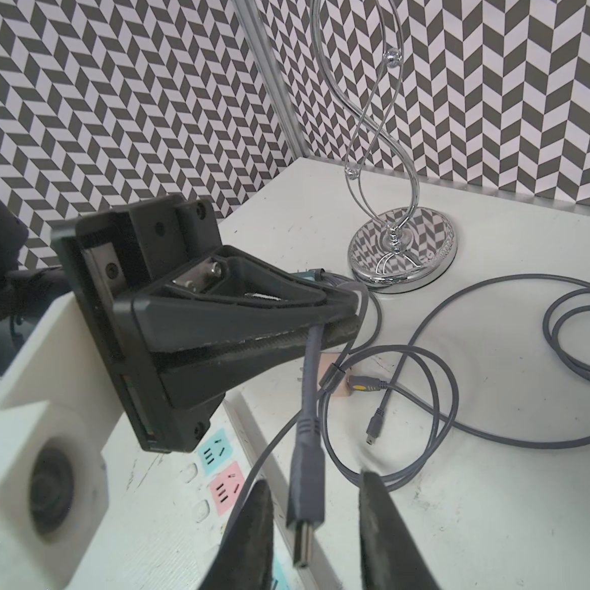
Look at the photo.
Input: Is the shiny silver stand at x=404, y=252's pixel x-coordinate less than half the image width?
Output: No.
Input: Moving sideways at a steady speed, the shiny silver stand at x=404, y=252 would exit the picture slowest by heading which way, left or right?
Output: Left.
